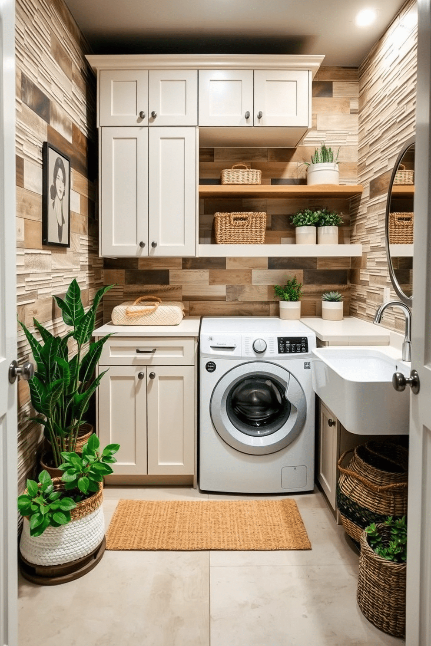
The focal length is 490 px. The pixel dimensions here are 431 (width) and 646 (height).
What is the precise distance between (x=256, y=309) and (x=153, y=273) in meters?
0.76

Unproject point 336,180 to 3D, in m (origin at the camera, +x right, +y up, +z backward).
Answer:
(0.77, 0.91, -3.13)

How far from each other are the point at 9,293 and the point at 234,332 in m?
1.48

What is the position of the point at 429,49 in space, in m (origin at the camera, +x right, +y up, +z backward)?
(0.58, 0.74, -1.32)

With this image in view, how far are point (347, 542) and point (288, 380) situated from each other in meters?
0.84

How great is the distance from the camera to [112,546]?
2.25 metres

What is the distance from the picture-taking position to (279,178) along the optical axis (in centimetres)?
336

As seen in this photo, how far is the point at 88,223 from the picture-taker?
10.1 ft

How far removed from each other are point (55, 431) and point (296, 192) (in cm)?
203

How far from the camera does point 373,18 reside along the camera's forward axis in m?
2.68

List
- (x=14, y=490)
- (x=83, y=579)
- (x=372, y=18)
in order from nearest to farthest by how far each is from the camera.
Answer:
(x=14, y=490) < (x=83, y=579) < (x=372, y=18)

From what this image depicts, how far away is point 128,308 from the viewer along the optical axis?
2.95 meters

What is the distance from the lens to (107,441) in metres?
2.79

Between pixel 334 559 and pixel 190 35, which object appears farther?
pixel 190 35

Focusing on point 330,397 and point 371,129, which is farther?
point 371,129

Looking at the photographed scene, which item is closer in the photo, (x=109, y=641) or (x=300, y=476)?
(x=109, y=641)

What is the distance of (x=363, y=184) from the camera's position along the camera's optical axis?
10.5ft

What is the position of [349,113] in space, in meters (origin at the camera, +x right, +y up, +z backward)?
(0.90, 1.41, -3.31)

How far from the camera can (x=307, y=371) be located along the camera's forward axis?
2.70 meters

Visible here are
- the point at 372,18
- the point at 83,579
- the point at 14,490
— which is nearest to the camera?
the point at 14,490

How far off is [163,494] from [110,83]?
242 centimetres

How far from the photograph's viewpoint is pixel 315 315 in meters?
3.45

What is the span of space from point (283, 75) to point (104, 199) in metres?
1.29
